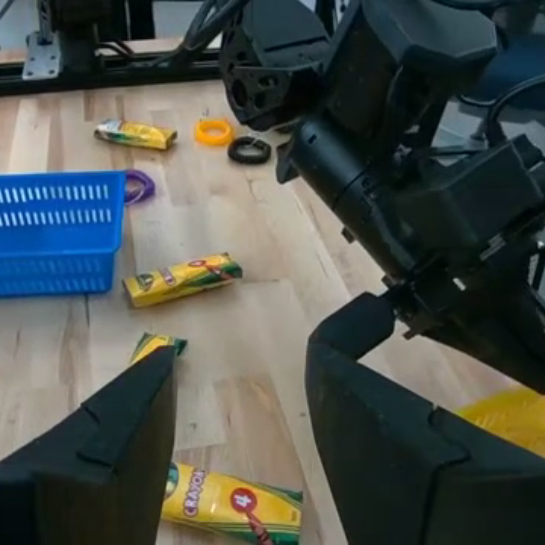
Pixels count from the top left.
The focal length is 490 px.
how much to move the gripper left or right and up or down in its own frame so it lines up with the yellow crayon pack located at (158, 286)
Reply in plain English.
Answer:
To line the gripper up with the yellow crayon pack located at (158, 286) in its own frame, it should move 0.046 m left and 0.087 m down.
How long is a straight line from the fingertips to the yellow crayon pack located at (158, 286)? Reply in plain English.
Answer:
Straight-line range from the fingertips to the yellow crayon pack located at (158, 286): 0.292 m.
